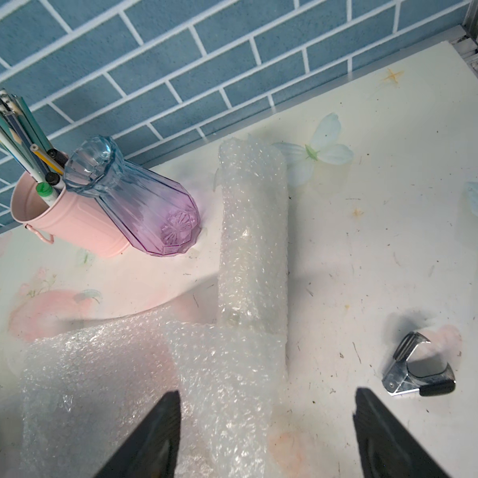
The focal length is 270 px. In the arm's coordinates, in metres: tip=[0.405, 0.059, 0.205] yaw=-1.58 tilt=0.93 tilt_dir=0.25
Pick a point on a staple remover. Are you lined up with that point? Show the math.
Staple remover: at (400, 378)
Going straight down, the gripper lands at: (324, 387)
Error right in the picture ≈ 0.068 m
Error up in the picture ≈ 0.009 m
Picture right, in the arm's axes = (cos(yaw), sin(yaw)) = (cos(-1.58), sin(-1.58)) = (-0.009, -1.000)
Picture up, in the arm's axes = (-sin(yaw), cos(yaw)) = (1.000, -0.009)
Move = error right × picture right + error up × picture up = 0.068 × (-0.009, -1.000) + 0.009 × (1.000, -0.009) = (0.008, -0.068) m
Goal = tip + move = (0.405, 0.059) + (0.008, -0.068) = (0.413, -0.009) m
Length of the move = √(0.008² + (-0.068)²) = 0.068 m
Lined up (within 0.02 m)? 0.068 ≥ 0.02, so no
